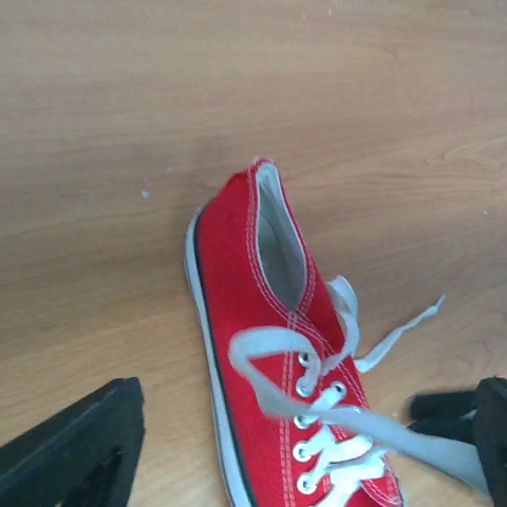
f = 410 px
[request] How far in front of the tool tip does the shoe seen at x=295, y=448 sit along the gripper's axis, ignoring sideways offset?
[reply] 0.073 metres
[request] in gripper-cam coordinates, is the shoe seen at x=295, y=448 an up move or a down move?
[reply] down
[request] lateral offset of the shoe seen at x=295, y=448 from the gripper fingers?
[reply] left: 0.007 metres
